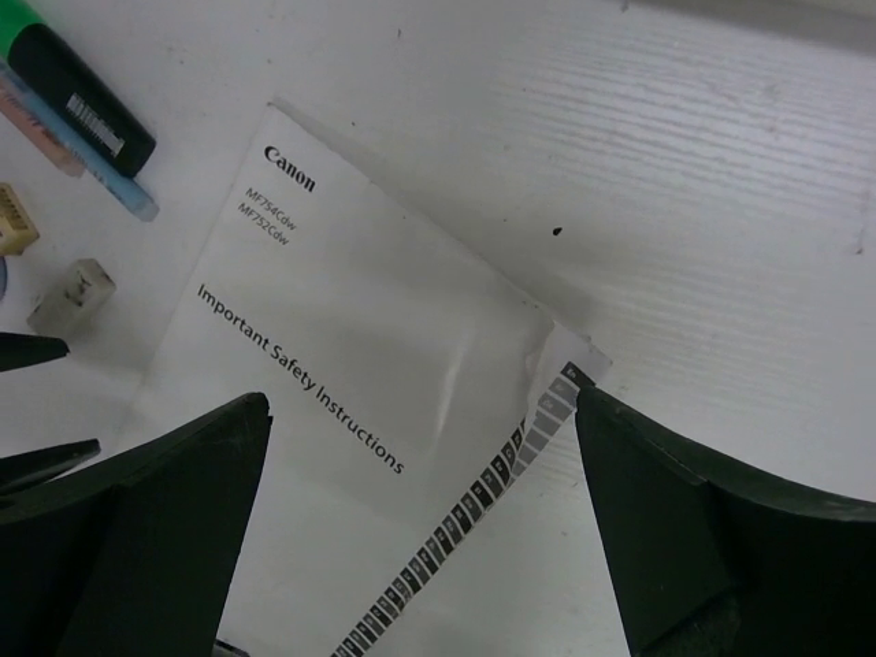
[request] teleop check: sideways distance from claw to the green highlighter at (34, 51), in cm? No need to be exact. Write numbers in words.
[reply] Left eighteen centimetres
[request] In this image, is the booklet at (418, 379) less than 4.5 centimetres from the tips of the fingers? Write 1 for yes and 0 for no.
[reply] 0
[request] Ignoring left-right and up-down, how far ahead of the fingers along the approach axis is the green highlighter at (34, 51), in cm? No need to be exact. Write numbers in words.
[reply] Eighteen centimetres
